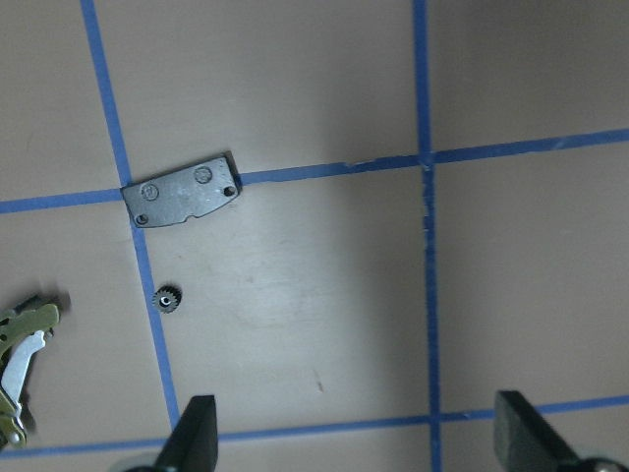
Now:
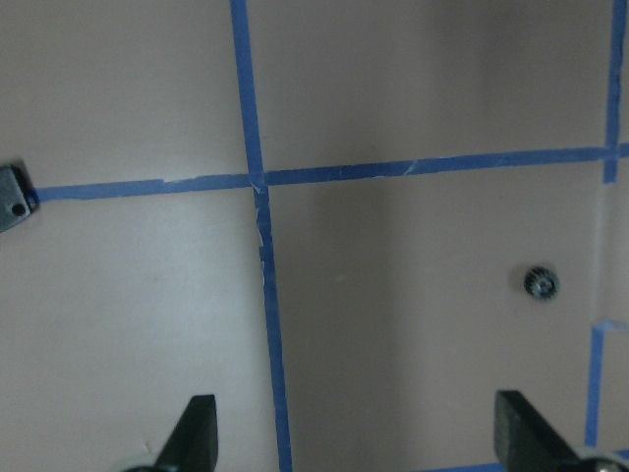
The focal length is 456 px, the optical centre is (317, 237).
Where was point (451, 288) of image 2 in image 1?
[590, 248]
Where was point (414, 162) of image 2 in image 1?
[562, 139]
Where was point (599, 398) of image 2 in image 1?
out of view
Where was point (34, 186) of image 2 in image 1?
[239, 172]
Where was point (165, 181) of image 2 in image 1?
[347, 163]
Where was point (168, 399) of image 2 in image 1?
[342, 348]
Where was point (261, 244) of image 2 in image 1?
[426, 214]
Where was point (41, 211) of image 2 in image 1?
[245, 193]
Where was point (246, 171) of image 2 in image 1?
[416, 152]
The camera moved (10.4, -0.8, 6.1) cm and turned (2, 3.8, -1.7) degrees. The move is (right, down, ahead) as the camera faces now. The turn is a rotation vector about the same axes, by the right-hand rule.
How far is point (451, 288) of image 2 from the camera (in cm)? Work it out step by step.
In image 1: (590, 248)
Lens distortion: small
With the camera's turn undone = (590, 248) rotated by (-2, -3.8, 1.7) degrees = (550, 271)
Parallax in x = 550 − 451 = 99 px
Pixels from centre = 550 − 317 = 233 px
Depth = (focal length × move right − pixels from centre × move ahead) / parallax = (456 × 10.4 − 233 × 6.1) / 99 = (4742.4 − 1421.3) / 99 = 3321.1 / 99 = 33.5 cm
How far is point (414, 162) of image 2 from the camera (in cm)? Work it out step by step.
In image 1: (562, 139)
Lens distortion: small
With the camera's turn undone = (562, 139) rotated by (-2, -3.8, 1.7) degrees = (525, 165)
Parallax in x = 525 − 414 = 111 px
Pixels from centre = 525 − 317 = 208 px
Depth = (focal length × move right − pixels from centre × move ahead) / parallax = (456 × 10.4 − 208 × 6.1) / 111 = (4742.4 − 1268.8) / 111 = 3473.6 / 111 = 31.3 cm
